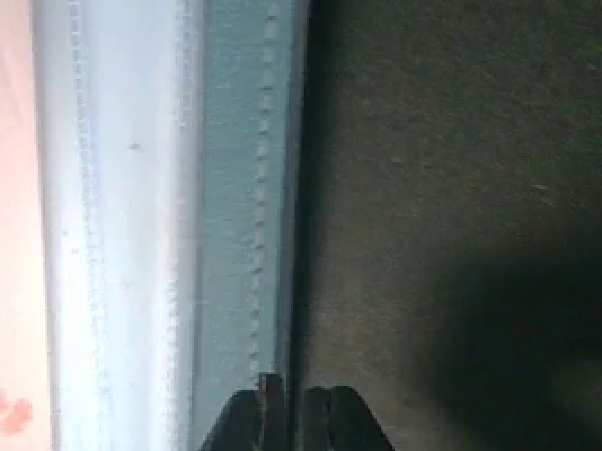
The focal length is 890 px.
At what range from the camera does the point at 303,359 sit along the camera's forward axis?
122 mm

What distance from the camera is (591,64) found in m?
0.10

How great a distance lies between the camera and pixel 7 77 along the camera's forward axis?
0.12 metres

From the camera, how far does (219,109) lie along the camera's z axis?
4.54 inches

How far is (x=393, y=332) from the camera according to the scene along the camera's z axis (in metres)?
0.11

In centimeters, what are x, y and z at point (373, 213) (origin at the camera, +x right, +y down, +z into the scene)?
(0.9, -0.2, 11.4)

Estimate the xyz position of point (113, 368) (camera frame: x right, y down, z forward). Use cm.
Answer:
(-2.6, 2.0, 12.5)

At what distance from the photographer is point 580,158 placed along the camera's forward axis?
10.0 cm

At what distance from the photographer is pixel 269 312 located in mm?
118

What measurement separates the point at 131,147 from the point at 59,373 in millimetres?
34

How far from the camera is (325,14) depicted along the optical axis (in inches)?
4.52

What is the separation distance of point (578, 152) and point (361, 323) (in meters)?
0.04

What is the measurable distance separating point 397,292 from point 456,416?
16 millimetres

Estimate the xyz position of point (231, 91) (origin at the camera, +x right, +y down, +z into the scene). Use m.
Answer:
(-0.009, -0.018, 0.115)

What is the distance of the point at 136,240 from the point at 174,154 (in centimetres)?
1.3

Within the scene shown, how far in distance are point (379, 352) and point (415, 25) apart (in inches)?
1.64

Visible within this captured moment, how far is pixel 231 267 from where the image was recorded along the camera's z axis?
118 millimetres

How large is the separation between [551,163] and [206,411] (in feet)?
0.18
